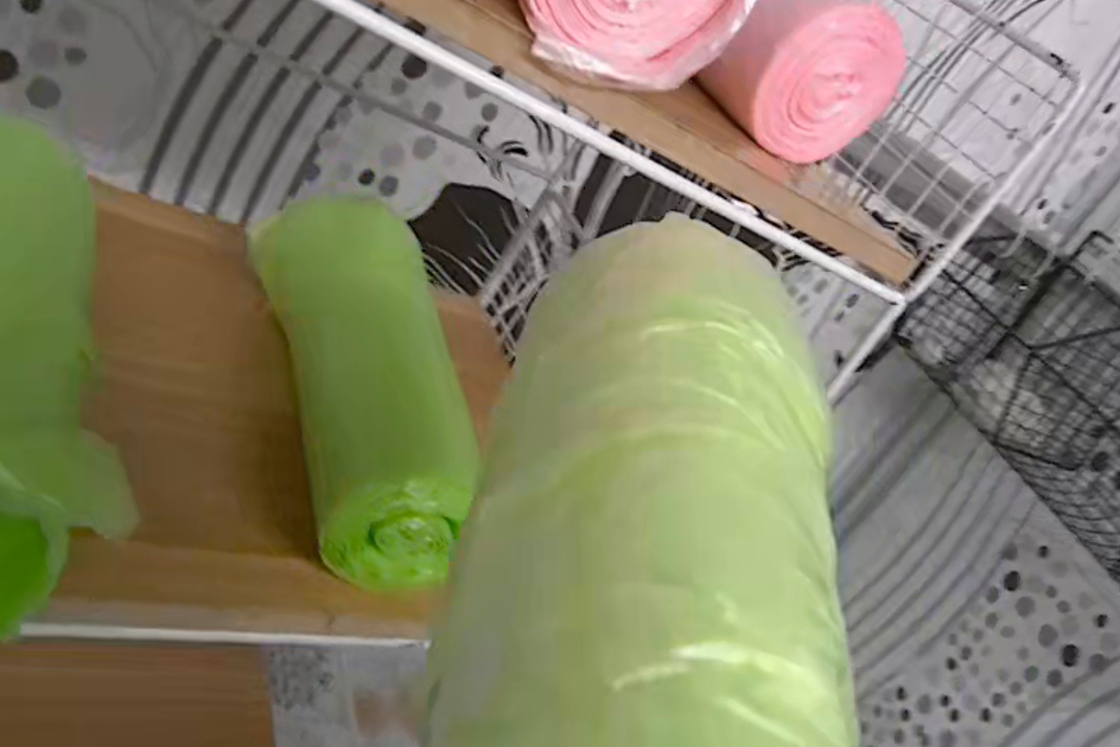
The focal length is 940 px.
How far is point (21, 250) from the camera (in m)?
0.238
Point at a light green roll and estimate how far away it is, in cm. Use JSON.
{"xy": [386, 420], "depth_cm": 27.9}
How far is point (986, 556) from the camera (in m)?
0.781
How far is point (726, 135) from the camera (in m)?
0.251
